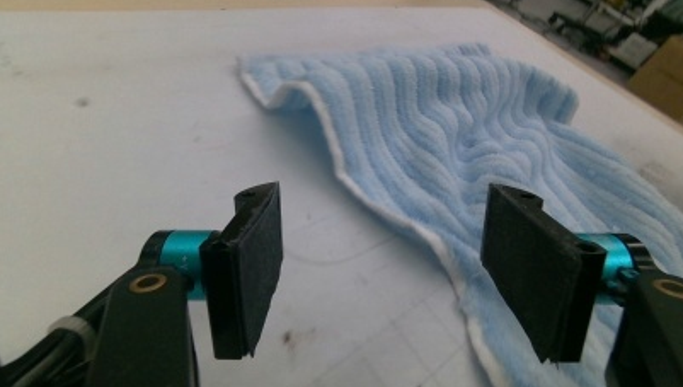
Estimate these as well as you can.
In terms of distance from the camera, does the towel at <464, 142> exceed the spot at <343, 135>? Return a boolean. Answer: true
How far is it from the spot at <114, 128> over to the towel at <464, 142>? Answer: The straight-line distance between the spot at <114, 128> and the towel at <464, 142> is 7.9 inches.
quick q: the spot at <564, 116> under 27 inches from the cam? Return a boolean. Answer: true
What's the depth of the spot at <99, 181> in this frame? Answer: The spot at <99, 181> sits 6.3 inches from the camera.
What is the distance between the spot at <605, 150> and the spot at <358, 28>, measured point to point? Answer: As the crow flies, the spot at <605, 150> to the spot at <358, 28> is 9.0 inches.
